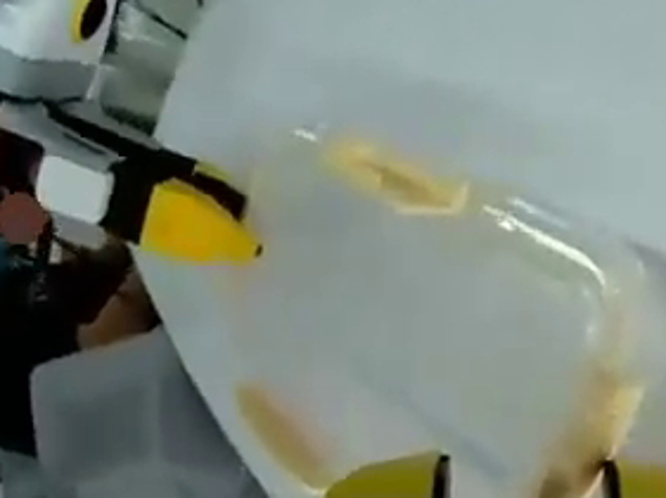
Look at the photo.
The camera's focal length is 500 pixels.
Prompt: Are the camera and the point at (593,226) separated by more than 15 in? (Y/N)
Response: N

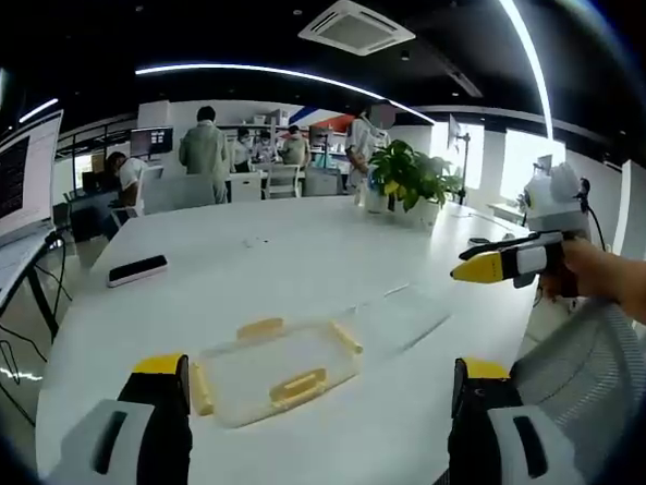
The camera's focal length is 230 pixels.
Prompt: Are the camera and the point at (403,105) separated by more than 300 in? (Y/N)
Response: N

